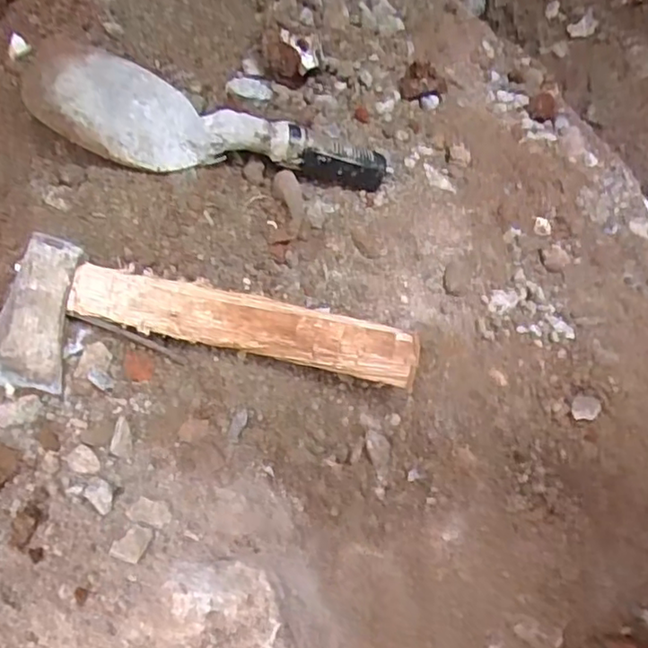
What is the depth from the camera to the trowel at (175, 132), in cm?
48.9
